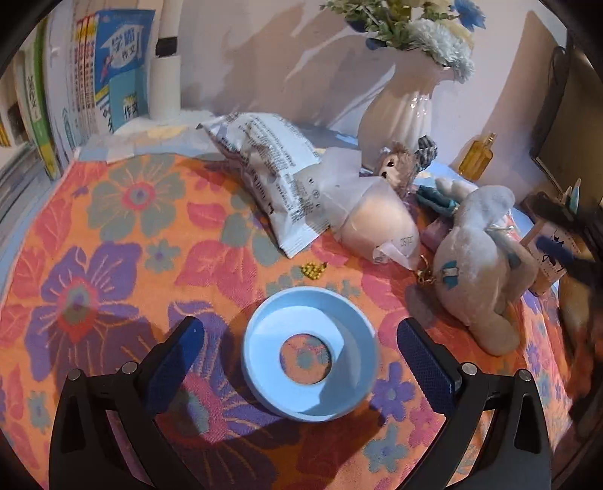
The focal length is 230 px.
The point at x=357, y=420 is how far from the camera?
3.7 in or so.
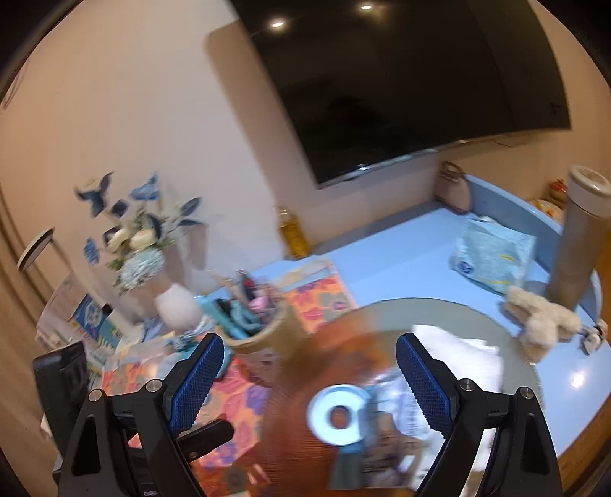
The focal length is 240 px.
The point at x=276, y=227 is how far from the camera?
21.0 in or so.
